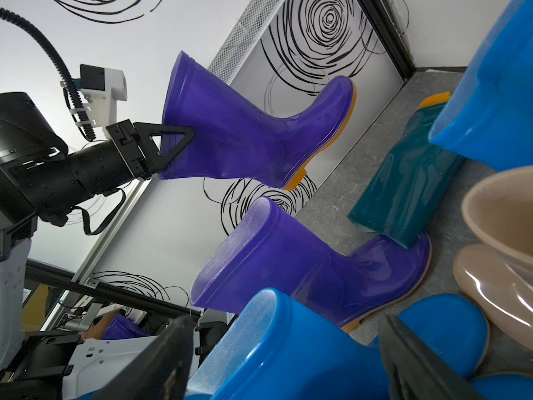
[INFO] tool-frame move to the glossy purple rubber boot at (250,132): 2.6 inches to the left; 0.4 inches up; 13.1 inches forward
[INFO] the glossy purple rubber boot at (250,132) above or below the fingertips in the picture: above
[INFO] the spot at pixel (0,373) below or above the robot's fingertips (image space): below
